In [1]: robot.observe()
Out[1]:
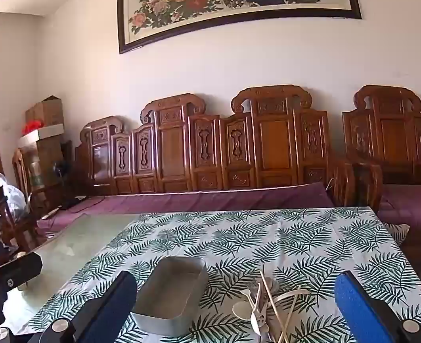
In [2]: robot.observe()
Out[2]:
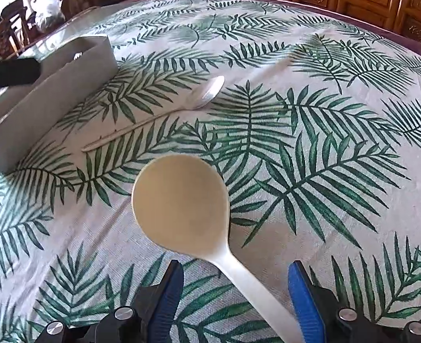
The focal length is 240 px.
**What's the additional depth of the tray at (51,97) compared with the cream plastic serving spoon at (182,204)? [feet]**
The depth gap between the cream plastic serving spoon at (182,204) and the farther tray at (51,97) is 0.3 feet.

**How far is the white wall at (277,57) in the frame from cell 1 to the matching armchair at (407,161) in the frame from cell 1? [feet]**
The estimated distance from the matching armchair at (407,161) in the frame from cell 1 to the white wall at (277,57) in the frame from cell 1 is 3.6 feet.

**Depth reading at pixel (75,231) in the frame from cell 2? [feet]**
Pixel (75,231) in the frame from cell 2 has a depth from the camera of 0.5 feet.

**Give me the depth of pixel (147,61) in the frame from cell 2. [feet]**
Seen from the camera, pixel (147,61) in the frame from cell 2 lies at a depth of 1.0 feet.

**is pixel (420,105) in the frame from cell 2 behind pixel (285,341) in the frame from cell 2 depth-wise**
yes

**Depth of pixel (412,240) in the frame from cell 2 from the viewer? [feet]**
From where the picture was taken, pixel (412,240) in the frame from cell 2 is about 0.4 feet away.

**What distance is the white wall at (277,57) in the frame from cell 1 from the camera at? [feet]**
The depth at the white wall at (277,57) in the frame from cell 1 is 4.8 feet.

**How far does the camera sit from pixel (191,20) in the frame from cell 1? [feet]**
The depth of pixel (191,20) in the frame from cell 1 is 5.0 feet.

